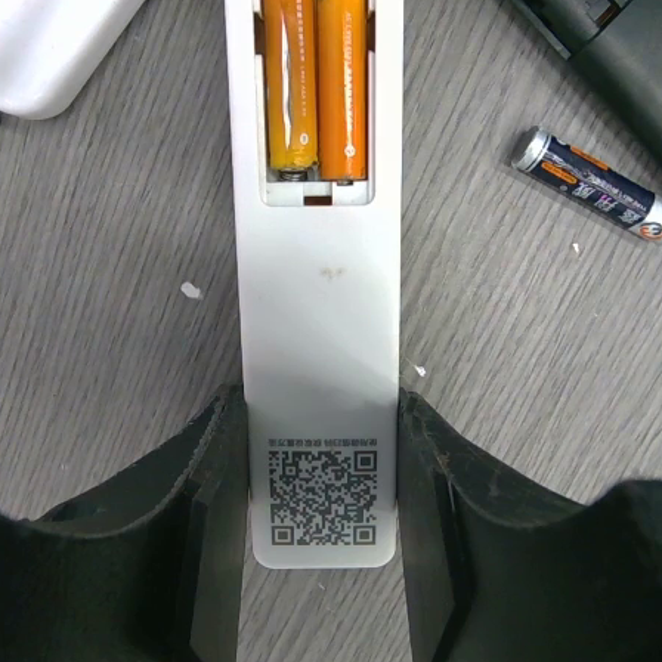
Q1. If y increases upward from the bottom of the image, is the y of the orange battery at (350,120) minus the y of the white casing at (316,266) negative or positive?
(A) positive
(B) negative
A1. (A)

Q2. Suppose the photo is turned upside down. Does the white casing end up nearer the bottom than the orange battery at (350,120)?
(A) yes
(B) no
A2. (B)

